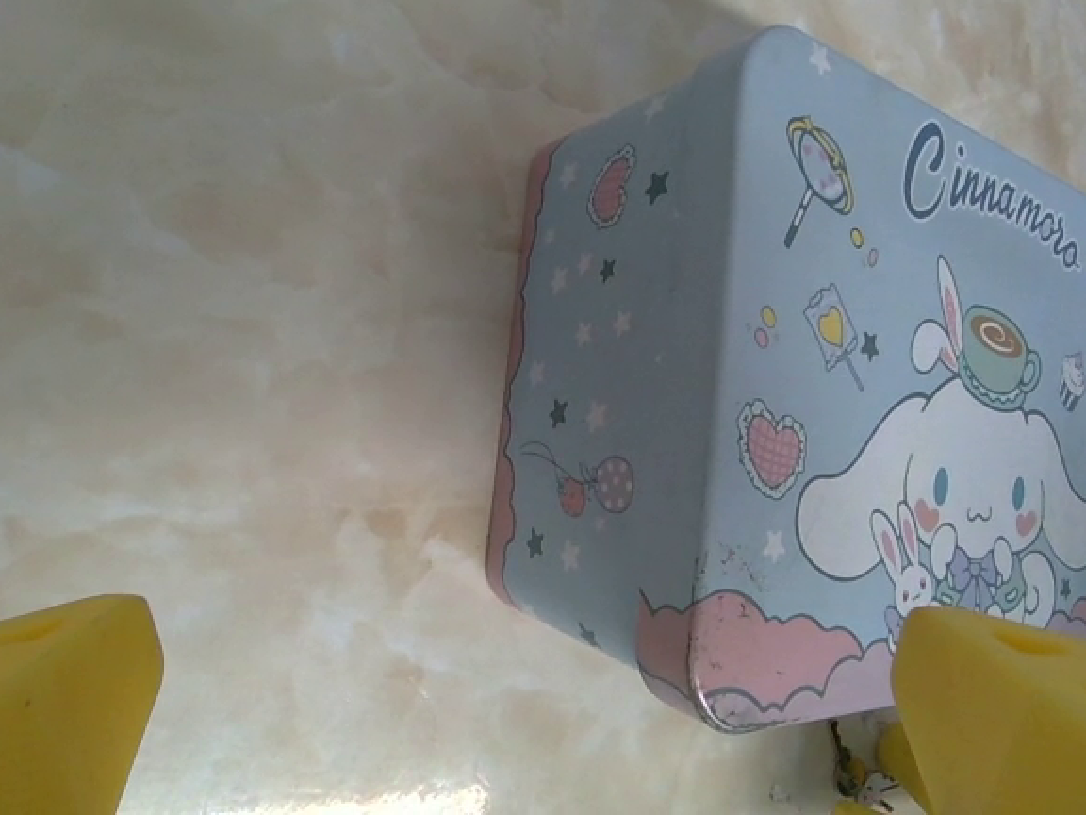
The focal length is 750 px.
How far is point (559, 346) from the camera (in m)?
0.170
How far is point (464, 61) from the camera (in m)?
0.186
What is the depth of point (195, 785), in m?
0.151
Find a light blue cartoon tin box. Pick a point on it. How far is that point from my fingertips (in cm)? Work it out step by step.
Where the fingertips would meet: at (527, 639), depth: about 9.4 cm
Light blue cartoon tin box: at (821, 382), depth: about 14.0 cm
Forward = object depth - fingertip depth = 14.0 - 9.4 = 4.6 cm
Right of the fingertips: about 5.6 cm
Down from the fingertips: about -3.2 cm
Straight-line distance = sqrt(forward^2 + right^2 + down^2) = sqrt(4.6^2 + 5.6^2 + (-3.2)^2) = 7.9 cm
